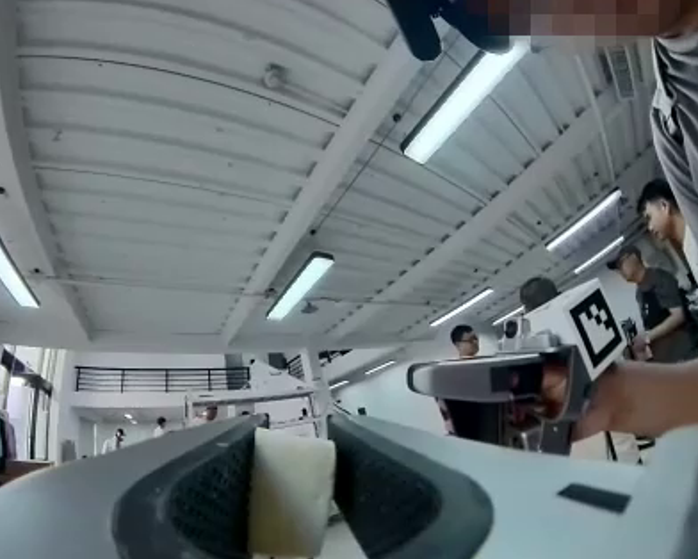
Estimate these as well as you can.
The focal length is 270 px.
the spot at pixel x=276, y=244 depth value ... 2.30 m
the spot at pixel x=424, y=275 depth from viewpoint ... 3.63 m
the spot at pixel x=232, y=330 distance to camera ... 3.42 m
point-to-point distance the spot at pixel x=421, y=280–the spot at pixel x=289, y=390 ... 2.41 m
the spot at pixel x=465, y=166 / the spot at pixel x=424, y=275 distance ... 1.65 m
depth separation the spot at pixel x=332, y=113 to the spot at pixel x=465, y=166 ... 0.75 m
